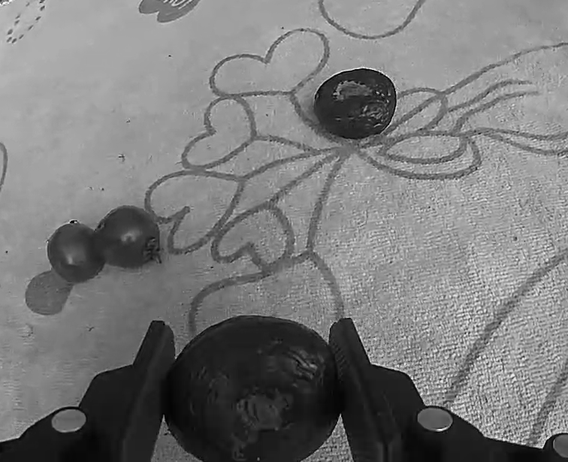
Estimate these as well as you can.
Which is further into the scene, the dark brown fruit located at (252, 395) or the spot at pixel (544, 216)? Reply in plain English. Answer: The spot at pixel (544, 216) is farther.
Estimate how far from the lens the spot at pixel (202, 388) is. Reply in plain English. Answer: Depth: 98 millimetres.
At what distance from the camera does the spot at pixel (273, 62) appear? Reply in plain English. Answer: The camera is 268 millimetres from the spot at pixel (273, 62).
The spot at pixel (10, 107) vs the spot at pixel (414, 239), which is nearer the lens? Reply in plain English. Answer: I'd say the spot at pixel (414, 239).
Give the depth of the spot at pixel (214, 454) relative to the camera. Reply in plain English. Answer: Roughly 98 millimetres.
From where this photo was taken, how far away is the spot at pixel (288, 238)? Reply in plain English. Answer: About 193 millimetres.
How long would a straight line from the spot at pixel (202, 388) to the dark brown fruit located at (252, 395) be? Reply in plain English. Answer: roughly 12 millimetres
